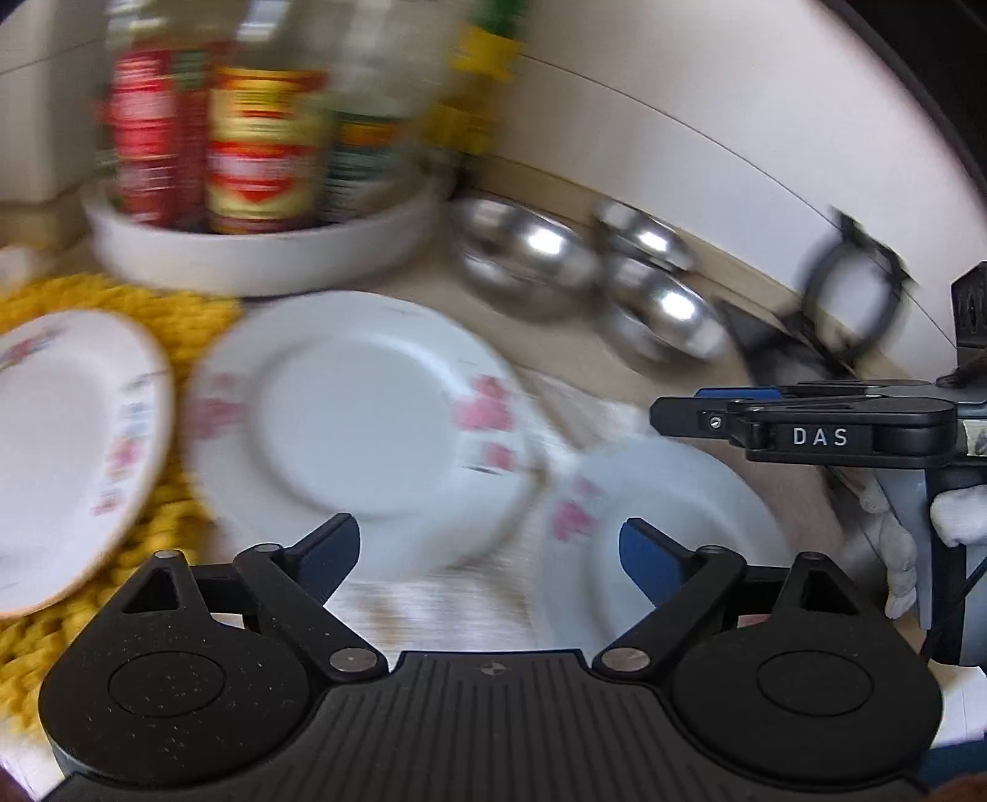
the small steel bowl seen at 560,271 physical width: 10.8 cm
the small steel bowl seen at 560,271 camera range: 34.3 cm
